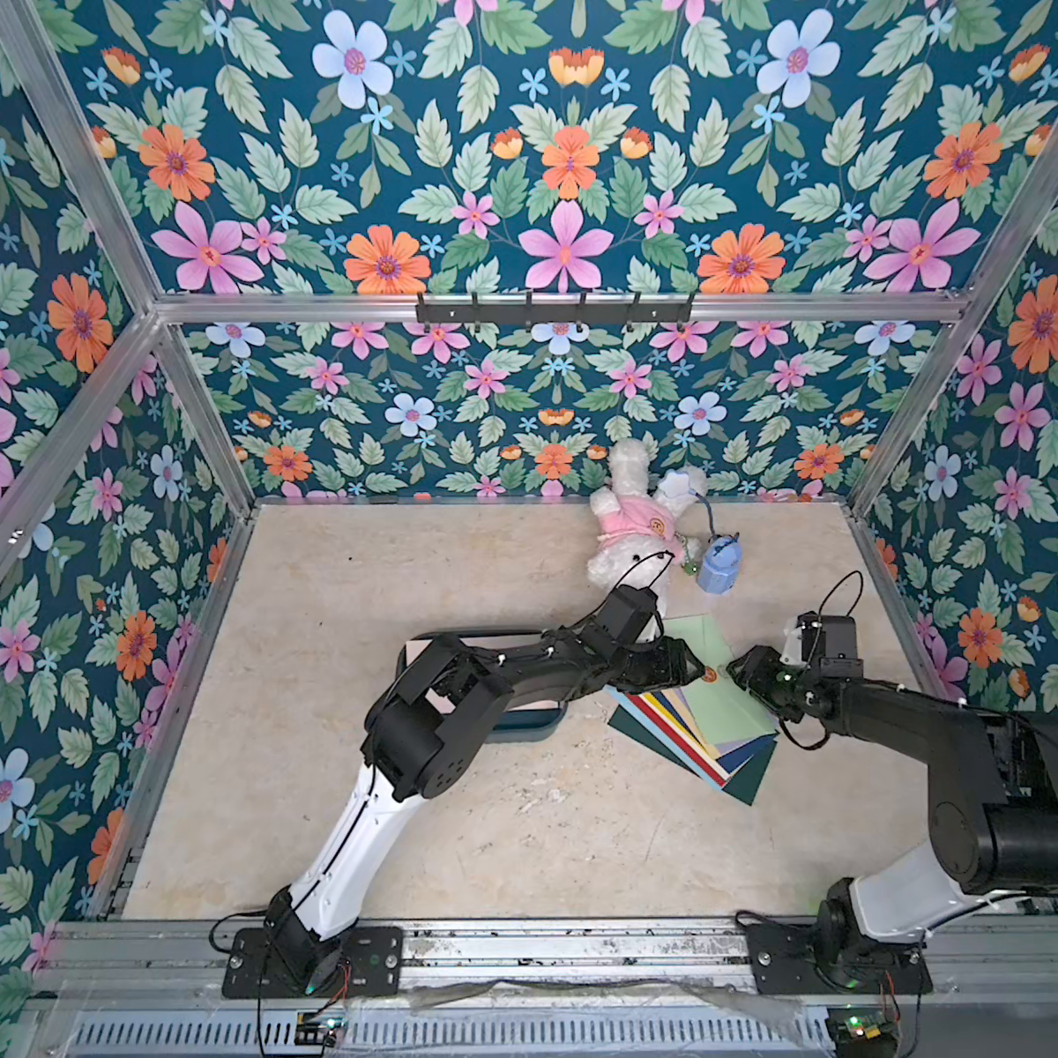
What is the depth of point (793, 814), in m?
0.86
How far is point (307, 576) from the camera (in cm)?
111.8
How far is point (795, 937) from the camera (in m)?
0.77
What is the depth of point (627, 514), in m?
1.08
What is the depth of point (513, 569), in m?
1.12
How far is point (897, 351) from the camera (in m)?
1.03
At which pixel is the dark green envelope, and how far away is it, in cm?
(745, 788), 88.7 cm
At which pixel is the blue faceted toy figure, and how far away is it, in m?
(723, 555), 1.032 m
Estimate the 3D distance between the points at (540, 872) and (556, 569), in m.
0.49
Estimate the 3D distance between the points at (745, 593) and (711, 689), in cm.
21.5
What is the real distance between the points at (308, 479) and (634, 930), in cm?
92.2
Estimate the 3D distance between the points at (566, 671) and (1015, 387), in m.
0.75
